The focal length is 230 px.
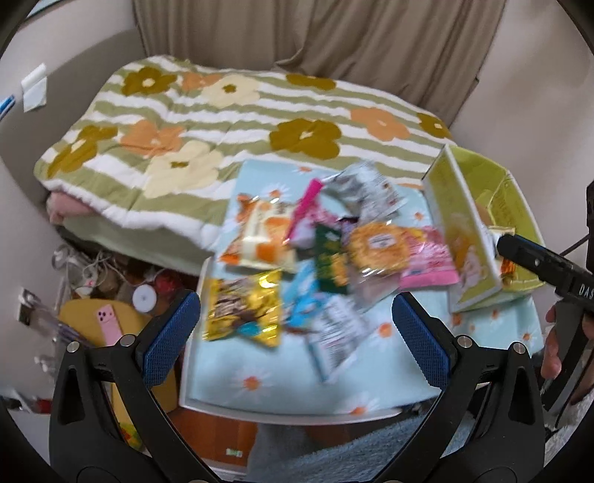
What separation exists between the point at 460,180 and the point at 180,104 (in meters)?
1.119

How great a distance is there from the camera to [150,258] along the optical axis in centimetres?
74.1

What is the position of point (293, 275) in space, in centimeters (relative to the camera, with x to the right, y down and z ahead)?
(-0.5, 6.8, 32.6)

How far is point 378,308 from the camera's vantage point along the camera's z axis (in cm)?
34.5

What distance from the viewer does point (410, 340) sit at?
8.3 cm

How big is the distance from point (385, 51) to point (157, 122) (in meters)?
1.336

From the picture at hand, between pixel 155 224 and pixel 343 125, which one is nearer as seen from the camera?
pixel 155 224

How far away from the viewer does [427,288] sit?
1.236 ft

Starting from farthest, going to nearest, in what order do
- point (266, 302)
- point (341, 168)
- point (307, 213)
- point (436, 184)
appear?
point (341, 168) → point (436, 184) → point (307, 213) → point (266, 302)

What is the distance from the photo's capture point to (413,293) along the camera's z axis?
36.7cm

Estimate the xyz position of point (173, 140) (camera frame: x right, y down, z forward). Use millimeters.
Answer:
(-466, -333, 730)

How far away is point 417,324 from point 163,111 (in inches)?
43.93

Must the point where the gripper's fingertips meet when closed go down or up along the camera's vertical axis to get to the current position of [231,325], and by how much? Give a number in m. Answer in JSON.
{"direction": "down", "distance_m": 0.083}

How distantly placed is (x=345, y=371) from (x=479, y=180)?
589 millimetres

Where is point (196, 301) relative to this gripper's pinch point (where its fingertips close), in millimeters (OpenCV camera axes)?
(-47, 0, -33)

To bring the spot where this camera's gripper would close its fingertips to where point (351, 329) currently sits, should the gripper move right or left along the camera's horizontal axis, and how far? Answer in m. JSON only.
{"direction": "right", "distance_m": 0.071}

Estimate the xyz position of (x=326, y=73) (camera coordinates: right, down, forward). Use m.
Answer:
(0.194, -1.019, 1.240)

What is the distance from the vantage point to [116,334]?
0.498 meters

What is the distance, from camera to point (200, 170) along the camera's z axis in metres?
0.675

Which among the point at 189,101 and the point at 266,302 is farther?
the point at 189,101

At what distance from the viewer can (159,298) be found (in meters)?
0.945

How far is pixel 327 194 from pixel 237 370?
359 mm

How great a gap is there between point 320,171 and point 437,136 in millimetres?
1036

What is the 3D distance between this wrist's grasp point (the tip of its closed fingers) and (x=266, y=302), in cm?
13.8

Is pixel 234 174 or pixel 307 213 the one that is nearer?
pixel 307 213

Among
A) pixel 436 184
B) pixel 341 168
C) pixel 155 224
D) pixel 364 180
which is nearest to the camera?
pixel 364 180

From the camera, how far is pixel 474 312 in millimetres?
355
